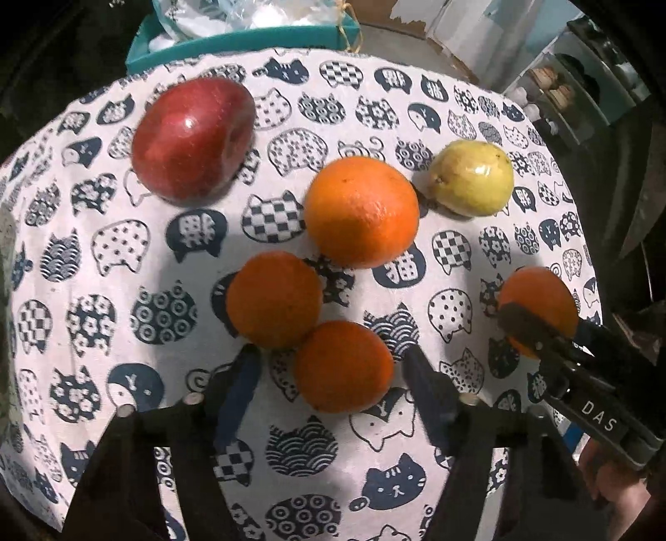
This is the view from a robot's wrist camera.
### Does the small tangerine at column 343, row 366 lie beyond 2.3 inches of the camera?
yes

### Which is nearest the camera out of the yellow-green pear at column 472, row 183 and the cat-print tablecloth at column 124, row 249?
the cat-print tablecloth

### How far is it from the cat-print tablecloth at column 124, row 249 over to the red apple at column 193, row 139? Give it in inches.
3.2 inches

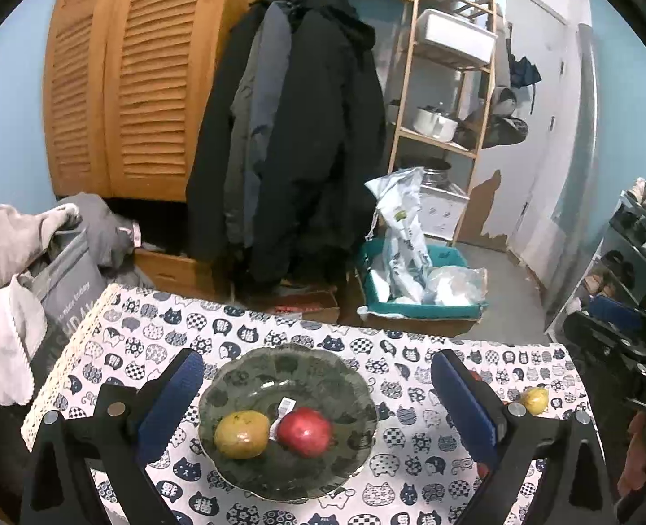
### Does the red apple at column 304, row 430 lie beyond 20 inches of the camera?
no

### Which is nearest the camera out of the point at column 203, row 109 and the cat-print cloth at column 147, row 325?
the cat-print cloth at column 147, row 325

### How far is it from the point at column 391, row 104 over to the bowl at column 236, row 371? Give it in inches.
40.3 inches

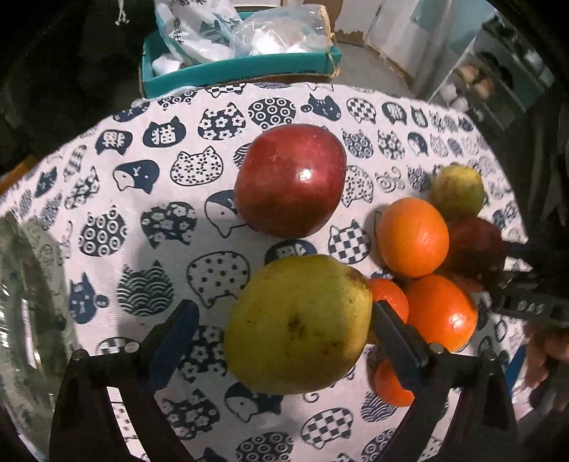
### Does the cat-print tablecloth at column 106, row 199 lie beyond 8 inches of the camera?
no

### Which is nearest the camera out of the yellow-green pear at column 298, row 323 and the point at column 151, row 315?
the yellow-green pear at column 298, row 323

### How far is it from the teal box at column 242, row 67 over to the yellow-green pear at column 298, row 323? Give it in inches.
13.6 inches

